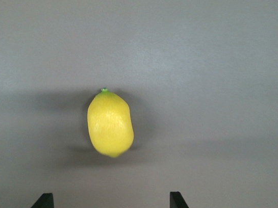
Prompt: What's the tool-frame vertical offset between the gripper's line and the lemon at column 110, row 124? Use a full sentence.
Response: To line the gripper up with the lemon at column 110, row 124 in its own frame, it must move 4.8 centimetres up.

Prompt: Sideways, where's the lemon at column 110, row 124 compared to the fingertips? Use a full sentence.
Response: Measured left/right from the fingertips, the lemon at column 110, row 124 sits 0.6 centimetres to the left.

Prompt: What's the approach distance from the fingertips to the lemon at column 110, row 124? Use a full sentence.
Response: Along the tool axis, the lemon at column 110, row 124 sits beyond the tool tip by 8.9 centimetres.

